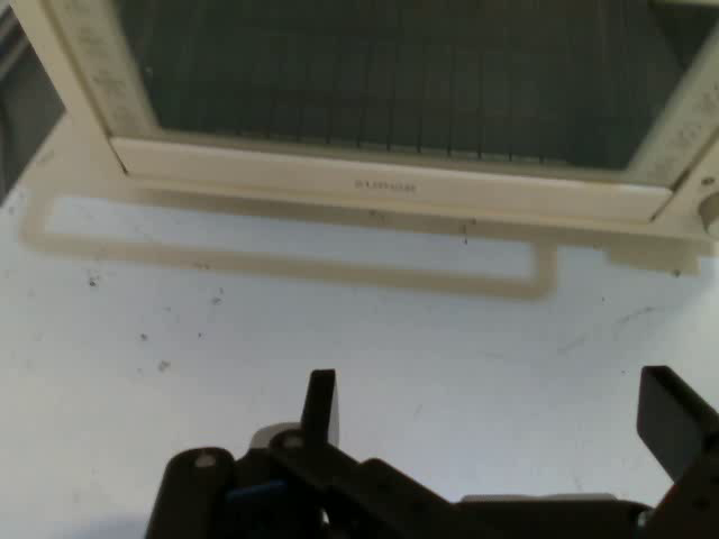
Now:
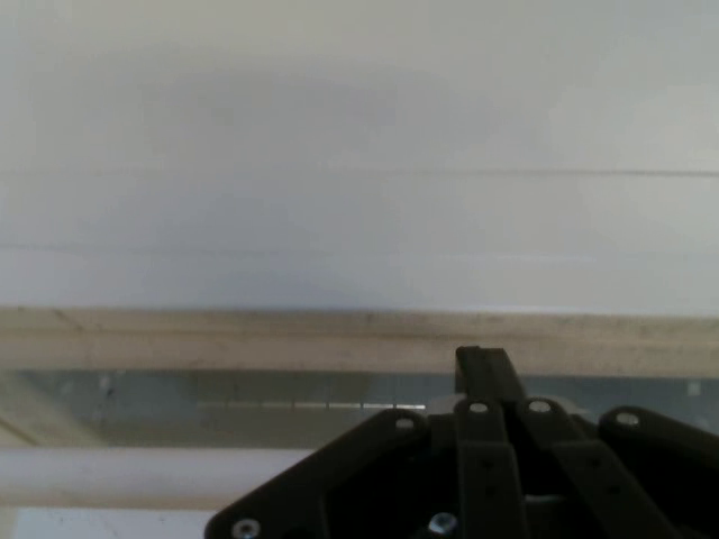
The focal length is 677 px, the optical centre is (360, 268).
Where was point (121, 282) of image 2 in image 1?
out of view
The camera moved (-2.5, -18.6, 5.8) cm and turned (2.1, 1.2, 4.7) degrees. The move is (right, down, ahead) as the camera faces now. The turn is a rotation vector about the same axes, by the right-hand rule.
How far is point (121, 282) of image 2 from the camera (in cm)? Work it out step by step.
In image 1: out of view, so can't triangulate
Depth: about 24.5 cm
